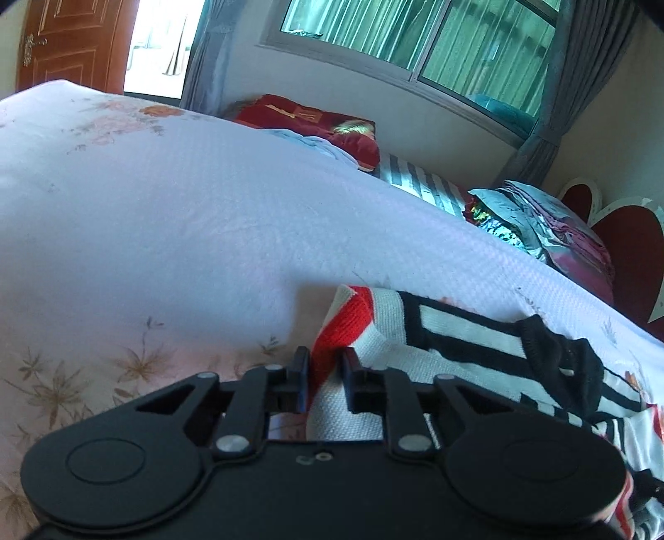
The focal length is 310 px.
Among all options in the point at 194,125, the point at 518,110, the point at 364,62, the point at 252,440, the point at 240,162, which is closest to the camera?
the point at 252,440

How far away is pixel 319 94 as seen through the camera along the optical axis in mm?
1476

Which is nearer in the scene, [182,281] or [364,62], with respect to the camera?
[182,281]

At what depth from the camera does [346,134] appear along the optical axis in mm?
1221

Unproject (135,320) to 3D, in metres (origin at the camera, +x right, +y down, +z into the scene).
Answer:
(-0.101, 0.021, 0.142)

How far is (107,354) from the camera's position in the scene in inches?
4.82

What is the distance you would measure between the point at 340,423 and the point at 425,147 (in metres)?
1.768

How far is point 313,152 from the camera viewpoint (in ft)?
1.235

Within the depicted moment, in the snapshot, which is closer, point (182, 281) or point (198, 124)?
point (182, 281)

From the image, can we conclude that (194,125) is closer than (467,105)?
Yes

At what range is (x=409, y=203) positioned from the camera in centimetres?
35.6

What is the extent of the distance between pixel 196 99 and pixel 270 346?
5.817 ft

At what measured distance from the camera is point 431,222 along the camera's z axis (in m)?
0.340

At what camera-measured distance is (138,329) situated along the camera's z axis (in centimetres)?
14.0

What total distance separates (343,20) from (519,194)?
141.5cm

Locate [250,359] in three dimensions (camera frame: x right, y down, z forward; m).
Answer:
(-0.038, 0.040, 0.153)

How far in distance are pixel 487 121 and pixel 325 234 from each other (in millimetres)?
1762

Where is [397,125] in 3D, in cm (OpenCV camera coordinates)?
(41.0, -87.1, 153.4)

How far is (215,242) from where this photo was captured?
20.3 centimetres

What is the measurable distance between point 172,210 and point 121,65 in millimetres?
2442

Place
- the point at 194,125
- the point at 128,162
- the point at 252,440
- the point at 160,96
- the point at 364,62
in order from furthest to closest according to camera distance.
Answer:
the point at 160,96 → the point at 364,62 → the point at 194,125 → the point at 128,162 → the point at 252,440

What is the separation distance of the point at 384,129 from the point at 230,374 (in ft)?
5.620

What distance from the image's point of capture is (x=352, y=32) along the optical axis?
1394mm
